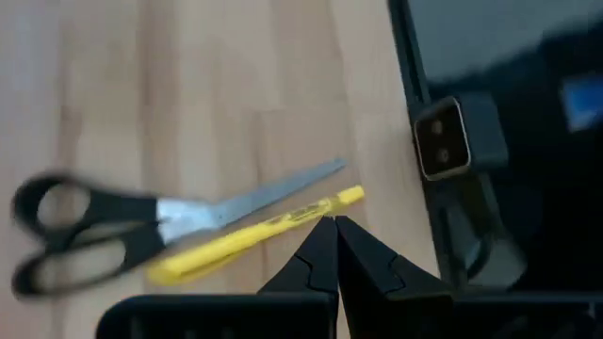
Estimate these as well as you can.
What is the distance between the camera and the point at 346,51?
About 9.4 inches from the camera.
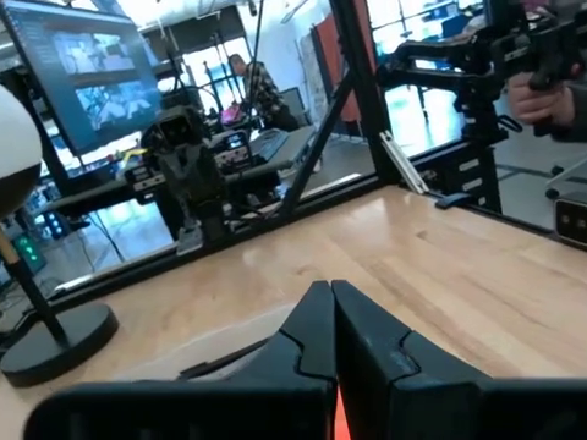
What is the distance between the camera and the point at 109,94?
About 53.3 inches from the camera.
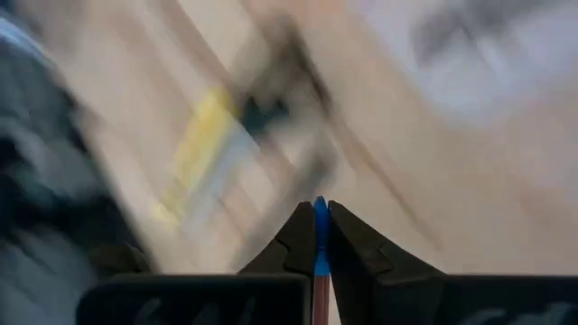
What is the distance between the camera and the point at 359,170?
About 7.3 inches from the camera.
